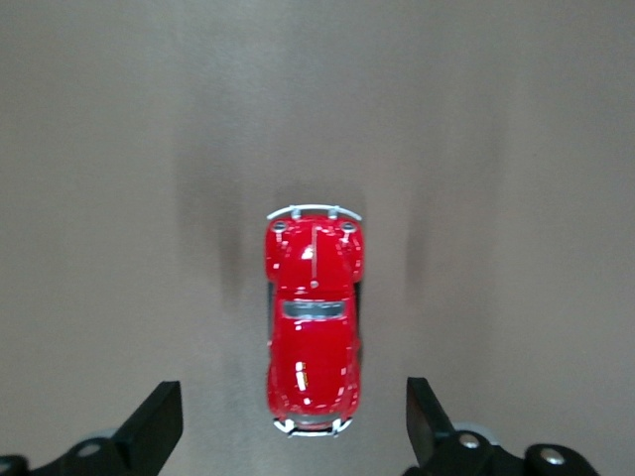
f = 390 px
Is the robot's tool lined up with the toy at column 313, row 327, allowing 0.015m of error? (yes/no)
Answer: No.
